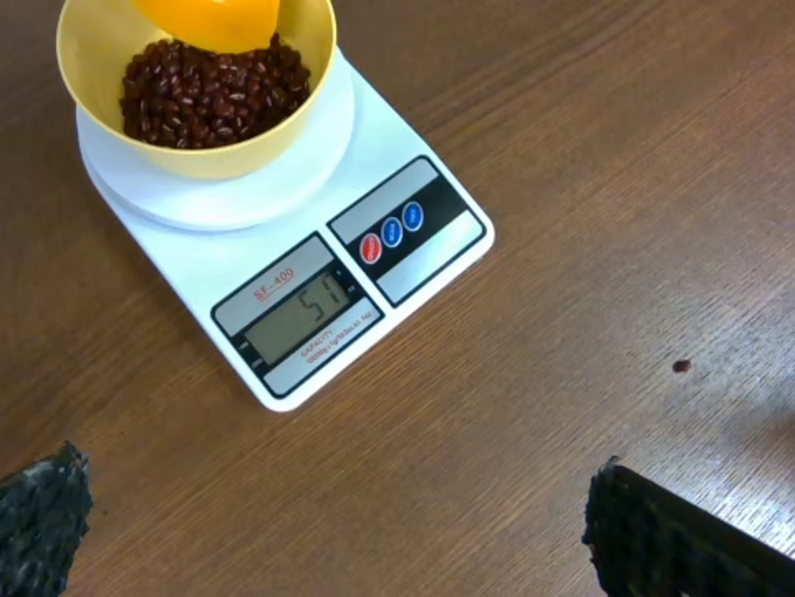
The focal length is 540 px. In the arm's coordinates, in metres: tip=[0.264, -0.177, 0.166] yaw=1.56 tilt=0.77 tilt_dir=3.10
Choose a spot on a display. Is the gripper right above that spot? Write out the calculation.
Display: pixel (318, 300)
Going straight down, the gripper lands at: (335, 479)
Gap right in the image ≈ -0.009 m
Gap up in the image ≈ 0.086 m
Image right, in the arm's axes = (cos(yaw), sin(yaw)) = (cos(1.56), sin(1.56)) = (0.011, 1.000)
Image up, in the arm's axes = (-sin(yaw), cos(yaw)) = (-1.000, 0.011)
Move = gap right · image right + gap up · image up = -0.009 · (0.011, 1.000) + 0.086 · (-1.000, 0.011) = (-0.086, -0.008) m
New position = tip + move = (0.264, -0.177) + (-0.086, -0.008) = (0.178, -0.185) m
Distance to move = √((-0.086)² + (-0.008)²) = 0.086 m
Lined up (within 0.02 m)? 0.086 ≥ 0.02, so no
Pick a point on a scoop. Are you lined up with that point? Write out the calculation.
Scoop: pixel (226, 25)
Going straight down, the gripper lands at: (335, 479)
Gap right in the image ≈ -0.049 m
Gap up in the image ≈ 0.186 m
Image right, in the arm's axes = (cos(yaw), sin(yaw)) = (cos(1.56), sin(1.56)) = (0.011, 1.000)
Image up, in the arm's axes = (-sin(yaw), cos(yaw)) = (-1.000, 0.011)
Move = gap right · image right + gap up · image up = -0.049 · (0.011, 1.000) + 0.186 · (-1.000, 0.011) = (-0.187, -0.047) m
New position = tip + move = (0.264, -0.177) + (-0.187, -0.047) = (0.077, -0.224) m
Distance to move = √((-0.187)² + (-0.047)²) = 0.193 m
Lined up (within 0.02 m)? 0.193 ≥ 0.02, so no
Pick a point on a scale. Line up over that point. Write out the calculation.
Scale: pixel (303, 251)
Going straight down, the gripper lands at: (335, 479)
Gap right in the image ≈ -0.017 m
Gap up in the image ≈ 0.110 m
Image right, in the arm's axes = (cos(yaw), sin(yaw)) = (cos(1.56), sin(1.56)) = (0.011, 1.000)
Image up, in the arm's axes = (-sin(yaw), cos(yaw)) = (-1.000, 0.011)
Move = gap right · image right + gap up · image up = -0.017 · (0.011, 1.000) + 0.110 · (-1.000, 0.011) = (-0.110, -0.016) m
New position = tip + move = (0.264, -0.177) + (-0.110, -0.016) = (0.154, -0.193) m
Distance to move = √((-0.110)² + (-0.016)²) = 0.111 m
Lined up before moving (within 0.02 m)? 0.111 ≥ 0.02, so no
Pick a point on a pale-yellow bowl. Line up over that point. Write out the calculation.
Pale-yellow bowl: pixel (105, 33)
Going straight down, the gripper lands at: (335, 479)
Gap right in the image ≈ -0.111 m
Gap up in the image ≈ 0.199 m
Image right, in the arm's axes = (cos(yaw), sin(yaw)) = (cos(1.56), sin(1.56)) = (0.011, 1.000)
Image up, in the arm's axes = (-sin(yaw), cos(yaw)) = (-1.000, 0.011)
Move = gap right · image right + gap up · image up = -0.111 · (0.011, 1.000) + 0.199 · (-1.000, 0.011) = (-0.200, -0.109) m
New position = tip + move = (0.264, -0.177) + (-0.200, -0.109) = (0.064, -0.286) m
Distance to move = √((-0.200)² + (-0.109)²) = 0.228 m
Lined up before moving (within 0.02 m)? 0.228 ≥ 0.02, so no
